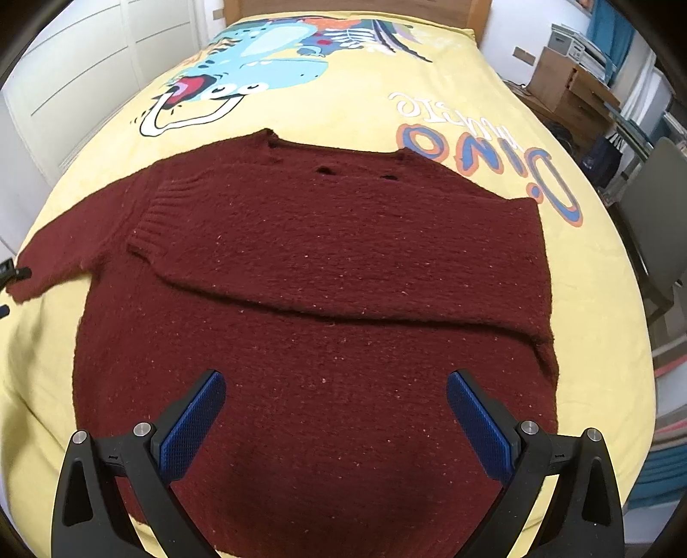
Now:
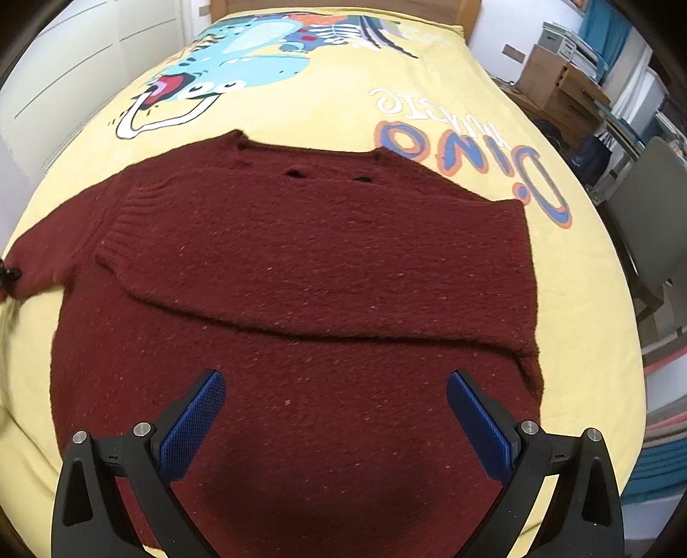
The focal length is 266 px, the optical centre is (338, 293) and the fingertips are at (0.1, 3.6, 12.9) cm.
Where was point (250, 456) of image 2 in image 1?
[284, 435]
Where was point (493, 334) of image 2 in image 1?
[512, 320]
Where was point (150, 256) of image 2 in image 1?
[185, 245]
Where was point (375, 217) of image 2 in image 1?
[402, 212]
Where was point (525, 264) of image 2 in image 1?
[539, 257]
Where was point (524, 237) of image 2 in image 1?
[538, 232]
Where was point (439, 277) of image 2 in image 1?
[461, 267]
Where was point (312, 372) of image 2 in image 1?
[347, 352]
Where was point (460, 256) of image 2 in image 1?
[480, 248]
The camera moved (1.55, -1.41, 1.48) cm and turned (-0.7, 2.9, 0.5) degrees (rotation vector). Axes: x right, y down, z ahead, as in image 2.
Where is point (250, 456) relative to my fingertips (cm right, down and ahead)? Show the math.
Match in image 1: (284, 435)
Lens distortion: too large to triangulate
Depth by eye: about 14.9 cm
Right of the camera: about -6.0 cm
Down from the camera: about 11.1 cm
From the fingertips = (right, down, depth) - fingertips = (-6.0, 11.1, 14.9) - (0.1, 3.6, 12.9) = (-6.1, 7.5, 2.0) cm
Is that point where the fingertips would close? no
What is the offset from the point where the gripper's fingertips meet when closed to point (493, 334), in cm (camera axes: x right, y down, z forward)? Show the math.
Match in image 1: (512, 320)
Lens distortion: too large to triangulate
Depth by eye: about 18.5 cm
Right of the camera: about 12.4 cm
Down from the camera: about 3.3 cm
From the fingertips = (right, down, depth) - fingertips = (12.4, 3.3, 18.5) - (0.1, 3.6, 12.9) = (12.3, -0.3, 5.6) cm
Is that point where the fingertips would close? no
